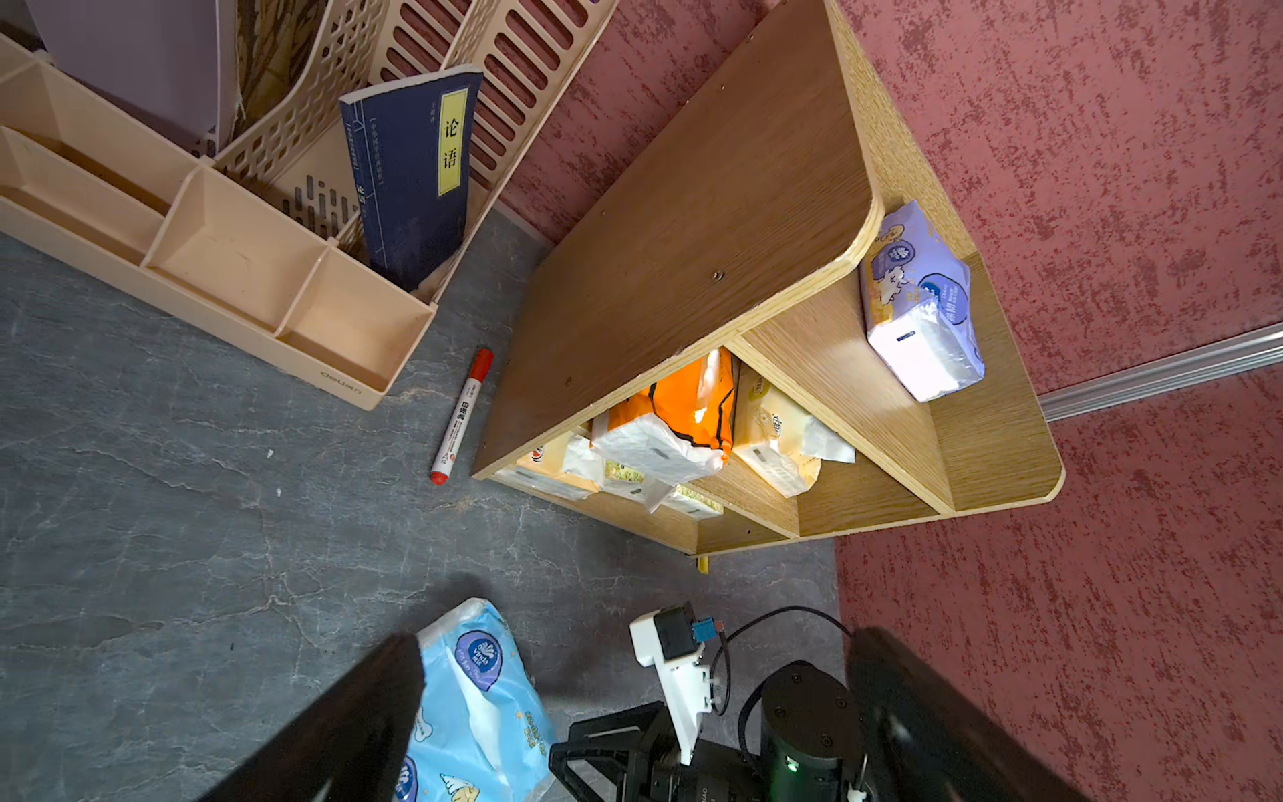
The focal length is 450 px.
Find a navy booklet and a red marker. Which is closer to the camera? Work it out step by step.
Navy booklet: at (407, 118), depth ~ 34.9 cm
Red marker: at (483, 360), depth ~ 48.3 cm
Comparison: 34.9 < 48.3
Closer: navy booklet
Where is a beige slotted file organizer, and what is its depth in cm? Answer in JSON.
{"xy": [158, 218], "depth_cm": 29.8}
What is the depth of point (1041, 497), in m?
0.354
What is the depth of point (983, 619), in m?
0.719
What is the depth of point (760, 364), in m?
0.253
